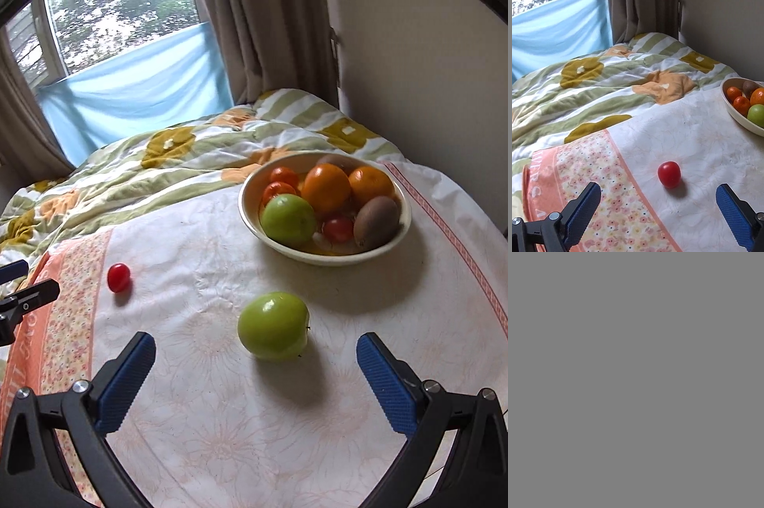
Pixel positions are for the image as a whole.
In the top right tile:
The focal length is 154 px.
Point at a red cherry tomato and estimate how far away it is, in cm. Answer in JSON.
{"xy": [669, 174], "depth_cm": 19.0}
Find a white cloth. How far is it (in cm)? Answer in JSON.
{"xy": [710, 152], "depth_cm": 23.8}
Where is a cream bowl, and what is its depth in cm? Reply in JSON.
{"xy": [739, 117], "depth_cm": 25.0}
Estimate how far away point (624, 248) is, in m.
0.149
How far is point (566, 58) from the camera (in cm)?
97.8
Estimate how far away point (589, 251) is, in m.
0.141
